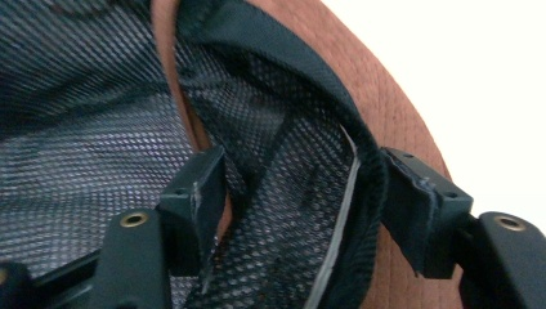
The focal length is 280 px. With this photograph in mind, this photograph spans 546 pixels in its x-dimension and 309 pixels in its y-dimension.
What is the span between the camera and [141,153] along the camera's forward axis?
163 millimetres

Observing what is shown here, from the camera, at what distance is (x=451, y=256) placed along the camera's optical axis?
0.07 meters

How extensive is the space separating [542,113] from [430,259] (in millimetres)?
188

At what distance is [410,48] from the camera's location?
21.1 centimetres

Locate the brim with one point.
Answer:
(386, 95)

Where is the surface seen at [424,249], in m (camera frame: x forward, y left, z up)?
(0.075, -0.041, -0.026)

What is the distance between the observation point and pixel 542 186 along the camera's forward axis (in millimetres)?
160

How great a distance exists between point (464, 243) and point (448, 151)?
116 mm

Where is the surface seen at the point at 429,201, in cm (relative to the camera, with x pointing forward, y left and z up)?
(7.3, -4.1, -1.2)

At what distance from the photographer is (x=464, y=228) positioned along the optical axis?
7.1 centimetres

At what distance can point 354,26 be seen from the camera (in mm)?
217

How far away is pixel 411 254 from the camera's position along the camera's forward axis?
81mm

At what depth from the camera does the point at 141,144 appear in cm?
16.5

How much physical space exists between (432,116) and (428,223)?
13.0 centimetres
